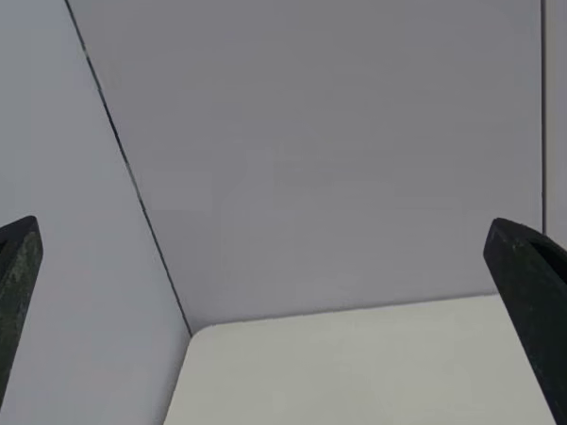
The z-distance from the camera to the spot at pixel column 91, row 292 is twenty inches.
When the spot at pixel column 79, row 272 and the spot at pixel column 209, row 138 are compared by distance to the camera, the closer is the spot at pixel column 79, row 272.
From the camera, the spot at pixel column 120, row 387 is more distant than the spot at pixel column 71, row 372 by three inches.
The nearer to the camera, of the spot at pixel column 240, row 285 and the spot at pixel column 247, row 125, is the spot at pixel column 247, row 125.
